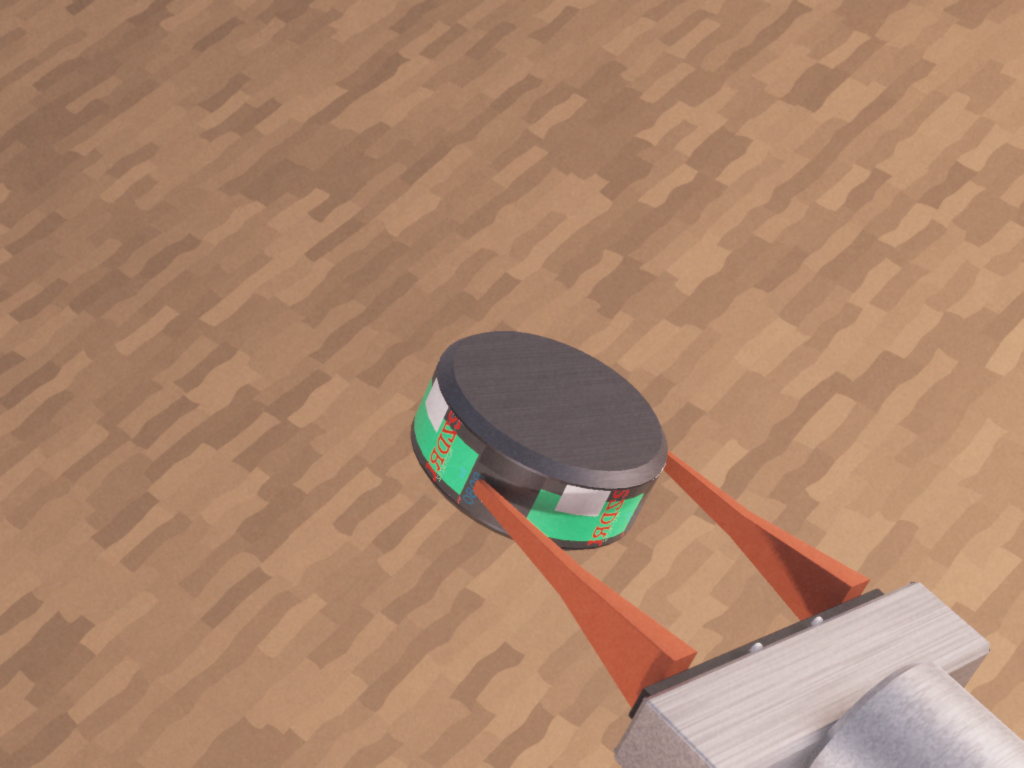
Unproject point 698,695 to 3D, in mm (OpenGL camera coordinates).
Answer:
(54, -90, -541)

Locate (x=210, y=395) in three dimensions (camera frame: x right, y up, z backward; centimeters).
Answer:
(-37.7, -1.4, -234.0)

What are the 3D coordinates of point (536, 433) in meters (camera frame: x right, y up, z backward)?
(0.008, -0.016, -0.613)

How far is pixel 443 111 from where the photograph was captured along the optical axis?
2.644m

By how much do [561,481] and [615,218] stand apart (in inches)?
74.07

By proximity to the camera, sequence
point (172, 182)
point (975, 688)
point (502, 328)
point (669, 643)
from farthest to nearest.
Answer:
point (172, 182) → point (502, 328) → point (975, 688) → point (669, 643)

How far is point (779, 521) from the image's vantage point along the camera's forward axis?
2118mm

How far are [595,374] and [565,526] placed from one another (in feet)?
0.226

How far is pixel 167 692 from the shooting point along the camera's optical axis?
205.9 centimetres

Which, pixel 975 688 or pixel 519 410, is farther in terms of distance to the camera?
pixel 975 688

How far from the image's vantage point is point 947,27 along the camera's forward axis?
264.1cm

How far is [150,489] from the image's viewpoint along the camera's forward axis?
7.385 ft

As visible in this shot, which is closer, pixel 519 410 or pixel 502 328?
pixel 519 410

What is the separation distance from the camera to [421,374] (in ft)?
7.623

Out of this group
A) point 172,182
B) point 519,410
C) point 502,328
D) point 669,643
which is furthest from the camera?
point 172,182

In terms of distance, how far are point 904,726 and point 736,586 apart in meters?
1.537

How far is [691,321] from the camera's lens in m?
2.331

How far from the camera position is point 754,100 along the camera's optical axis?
2.586m

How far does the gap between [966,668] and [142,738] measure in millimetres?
1538

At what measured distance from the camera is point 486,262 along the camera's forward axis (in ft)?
8.000

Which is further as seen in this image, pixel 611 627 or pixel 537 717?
pixel 537 717

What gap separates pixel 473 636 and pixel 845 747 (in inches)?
60.44

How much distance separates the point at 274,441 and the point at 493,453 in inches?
66.86
